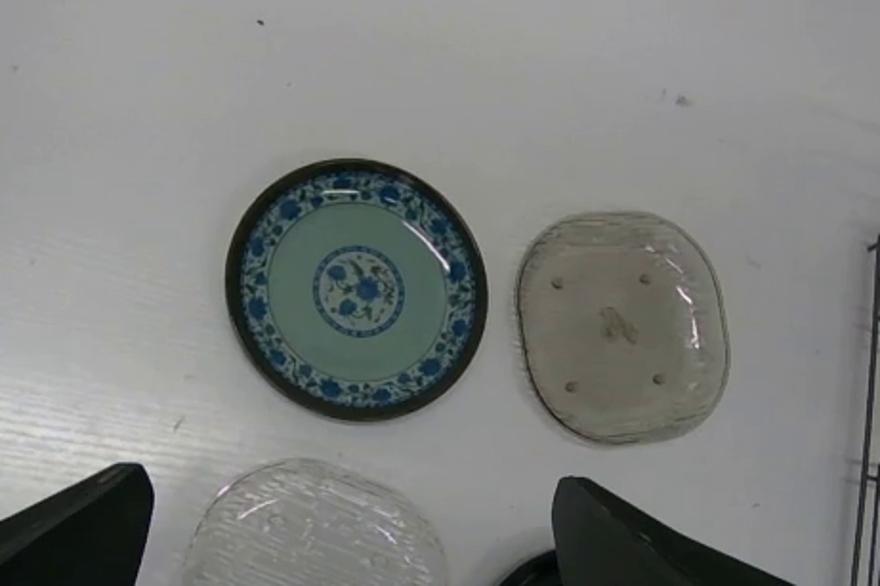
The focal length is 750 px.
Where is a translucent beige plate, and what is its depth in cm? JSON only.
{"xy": [621, 317], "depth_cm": 47.7}
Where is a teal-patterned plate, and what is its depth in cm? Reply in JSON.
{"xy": [354, 270], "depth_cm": 43.4}
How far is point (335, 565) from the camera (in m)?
0.416
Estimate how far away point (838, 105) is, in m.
0.540
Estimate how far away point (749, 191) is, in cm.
51.2
